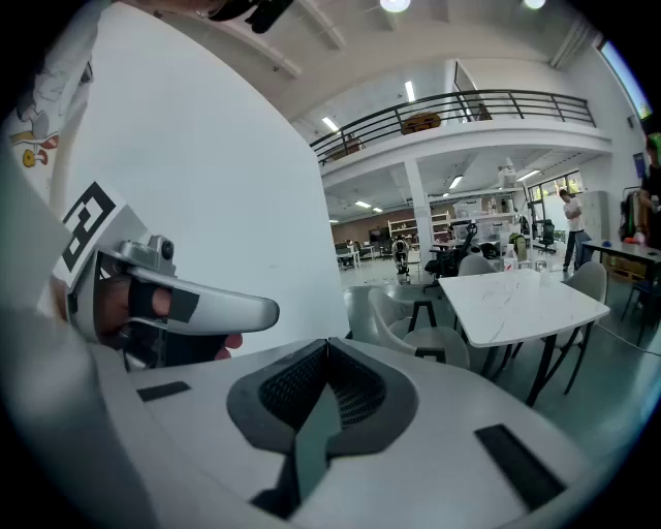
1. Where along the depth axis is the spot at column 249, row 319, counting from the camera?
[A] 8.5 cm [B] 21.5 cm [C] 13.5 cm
A
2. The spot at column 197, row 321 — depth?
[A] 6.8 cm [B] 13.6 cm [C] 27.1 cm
A
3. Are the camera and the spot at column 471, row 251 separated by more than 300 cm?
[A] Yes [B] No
B
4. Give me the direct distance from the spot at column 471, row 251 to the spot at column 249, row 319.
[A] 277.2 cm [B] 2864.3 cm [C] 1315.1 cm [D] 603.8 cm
A
